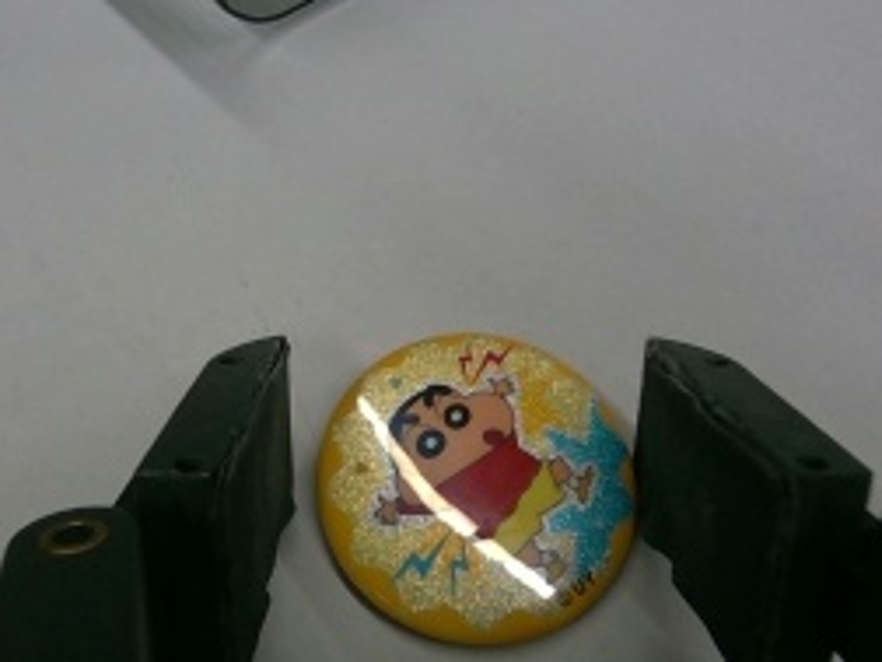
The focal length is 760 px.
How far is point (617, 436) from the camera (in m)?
0.106
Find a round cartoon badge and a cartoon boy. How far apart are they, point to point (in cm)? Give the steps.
Round cartoon badge: pixel (477, 481), depth ≈ 10.2 cm
Cartoon boy: pixel (449, 425), depth ≈ 10.5 cm
Offset across the image ≈ 0.8 cm
Depth offset = 10.5 − 10.2 = 0.3 cm
Distance = √(offset across the image² + depth offset²) = √(0.8² + 0.3²) = 0.9 cm
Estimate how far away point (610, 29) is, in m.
0.159
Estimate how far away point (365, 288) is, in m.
0.125
